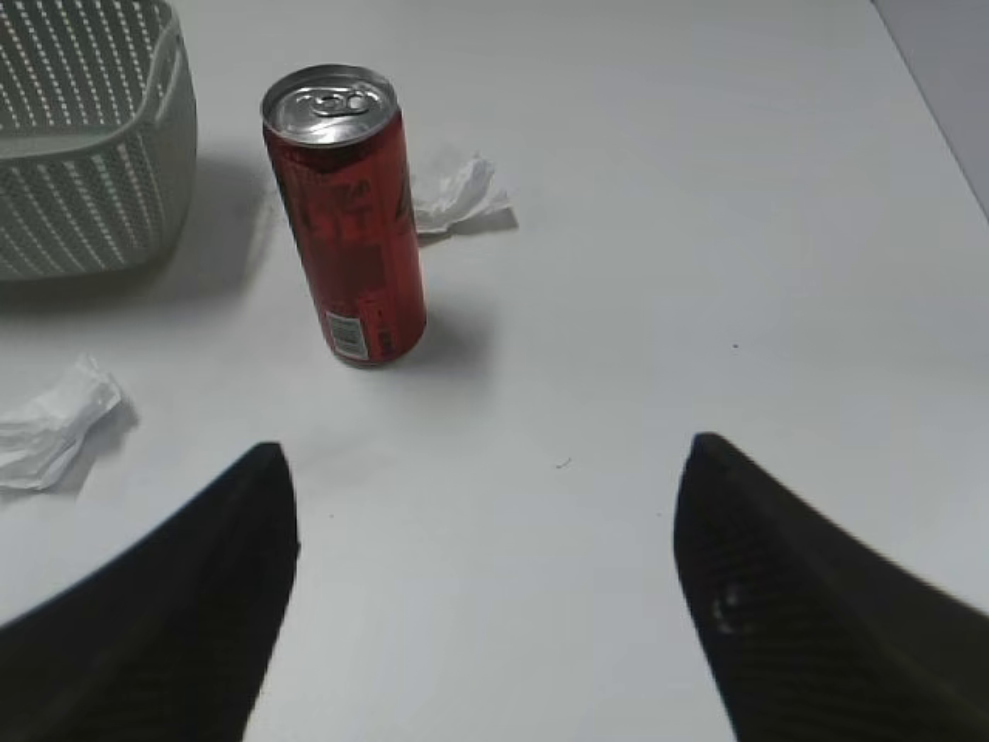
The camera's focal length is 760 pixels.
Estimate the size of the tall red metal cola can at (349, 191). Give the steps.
Real span ≈ 14.8 cm
Endpoints: (318, 66), (392, 362)
Span in the image = sqrt((392 - 318)^2 + (362 - 66)^2) = 305 px
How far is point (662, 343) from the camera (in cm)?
40.3
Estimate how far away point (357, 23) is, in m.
0.598
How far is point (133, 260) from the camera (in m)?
0.402
